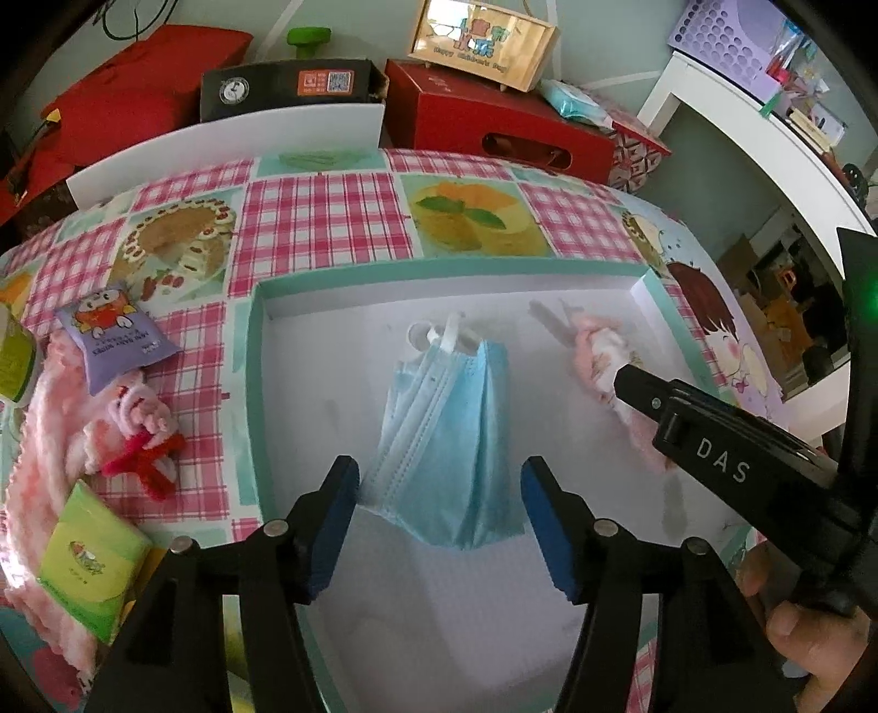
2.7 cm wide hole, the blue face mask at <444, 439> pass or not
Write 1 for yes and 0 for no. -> 0
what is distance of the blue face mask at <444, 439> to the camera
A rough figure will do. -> Roughly 5 in from the viewpoint.
